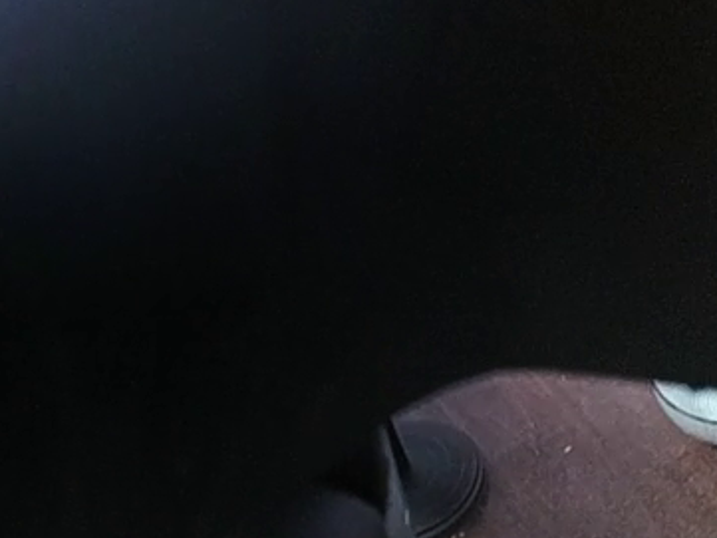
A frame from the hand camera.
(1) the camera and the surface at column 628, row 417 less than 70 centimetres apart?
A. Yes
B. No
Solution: A
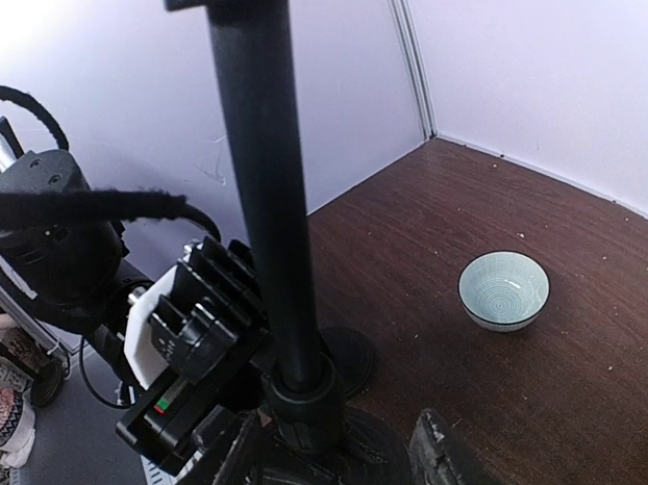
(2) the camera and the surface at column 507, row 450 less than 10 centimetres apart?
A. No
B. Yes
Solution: A
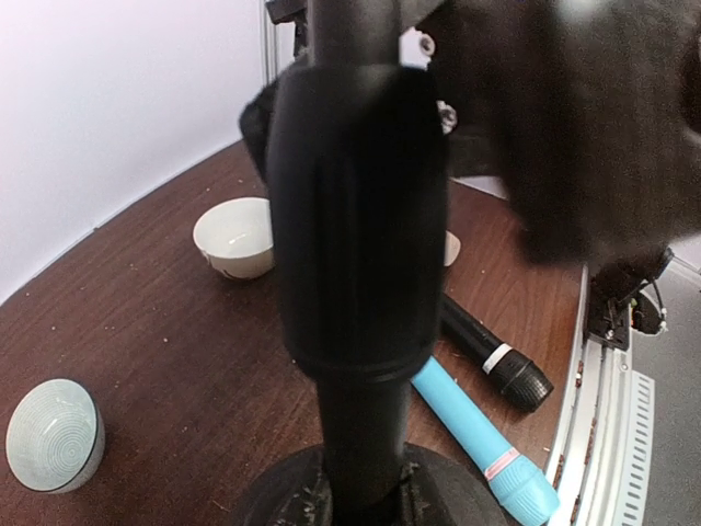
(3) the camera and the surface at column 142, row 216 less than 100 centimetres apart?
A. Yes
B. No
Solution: A
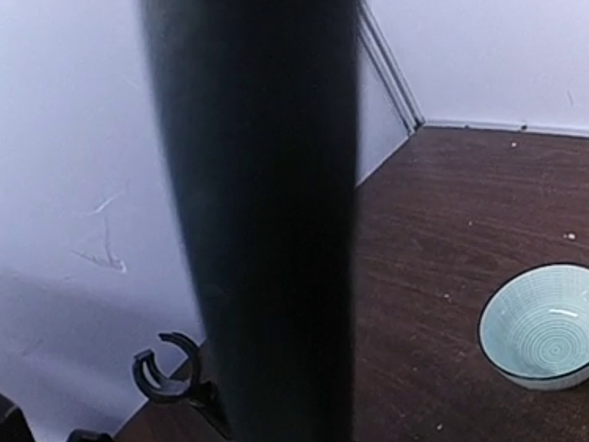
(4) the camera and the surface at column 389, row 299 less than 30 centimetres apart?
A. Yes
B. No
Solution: B
